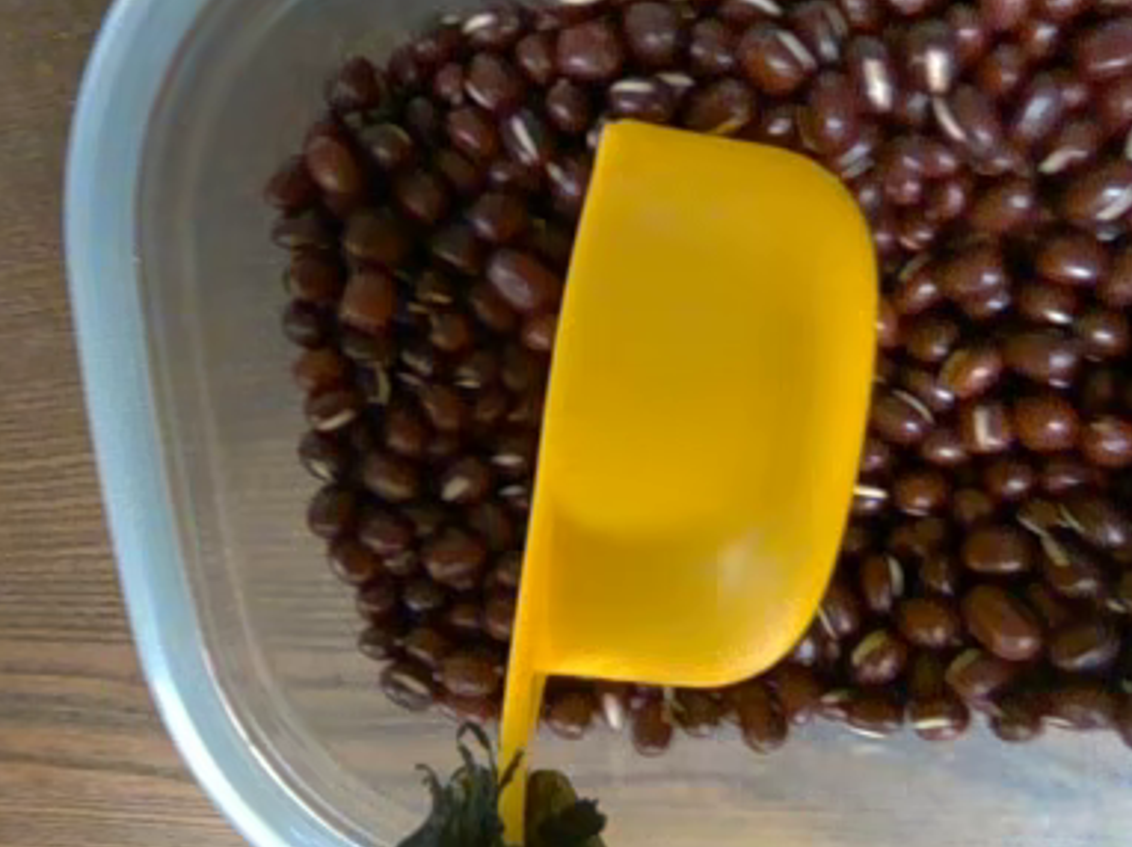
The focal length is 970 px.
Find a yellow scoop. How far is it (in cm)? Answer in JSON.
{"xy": [715, 347], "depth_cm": 10.0}
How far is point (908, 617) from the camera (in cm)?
11.7
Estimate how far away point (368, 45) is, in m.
0.16
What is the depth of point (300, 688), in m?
0.19
